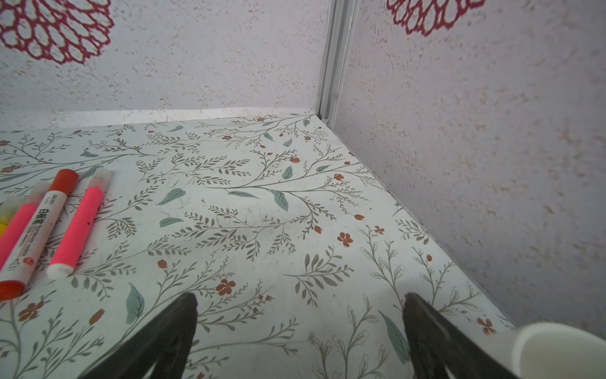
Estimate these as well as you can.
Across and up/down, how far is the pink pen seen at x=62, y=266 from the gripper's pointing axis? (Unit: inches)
Go 7.6 inches left and 1.8 inches down.
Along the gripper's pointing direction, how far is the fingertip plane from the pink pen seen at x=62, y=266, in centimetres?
6.5 centimetres.
